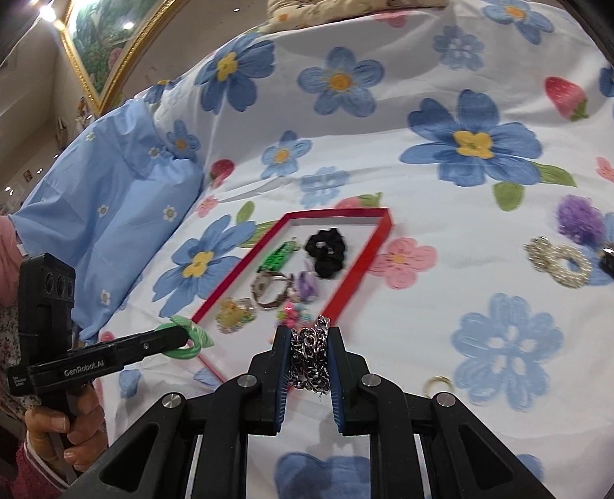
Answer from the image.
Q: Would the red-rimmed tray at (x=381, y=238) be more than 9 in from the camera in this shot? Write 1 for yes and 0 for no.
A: 1
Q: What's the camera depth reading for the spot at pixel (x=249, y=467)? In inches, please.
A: 5.6 in
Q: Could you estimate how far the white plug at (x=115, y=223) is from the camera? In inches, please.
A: No white plug in view, so I can't say.
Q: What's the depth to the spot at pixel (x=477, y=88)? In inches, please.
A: 13.0 in
